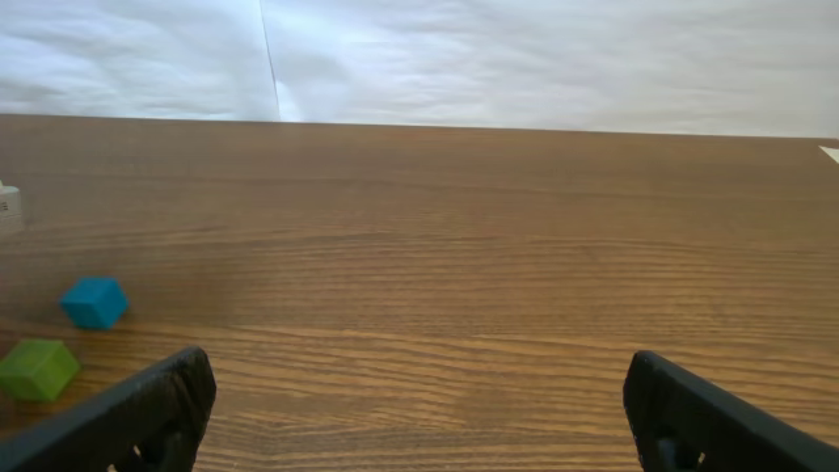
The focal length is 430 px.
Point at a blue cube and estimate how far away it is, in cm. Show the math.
Position in the image: (96, 302)
Endpoints: (74, 324), (117, 280)
Apparent size = √((117 − 74)² + (324 − 280)²) = 62 px
True size ≈ 4.2 cm
Distance from the camera = focal length × true size ÷ apparent size = 430 × 4.2 ÷ 62 = 29.1 cm
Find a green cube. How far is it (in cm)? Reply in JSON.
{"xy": [37, 370], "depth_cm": 25.6}
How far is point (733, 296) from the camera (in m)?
0.348
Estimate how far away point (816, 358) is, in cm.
30.0
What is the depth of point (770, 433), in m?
0.064
